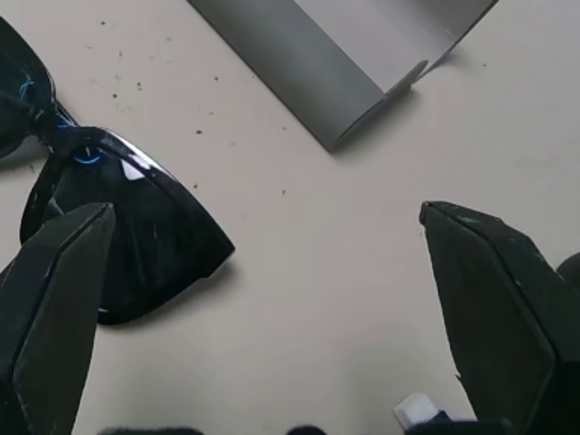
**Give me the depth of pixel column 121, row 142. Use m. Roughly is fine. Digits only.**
0.19

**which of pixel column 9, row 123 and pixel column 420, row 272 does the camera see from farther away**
pixel column 420, row 272

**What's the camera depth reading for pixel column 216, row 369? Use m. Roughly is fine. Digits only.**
0.20

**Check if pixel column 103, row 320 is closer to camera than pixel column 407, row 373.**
yes

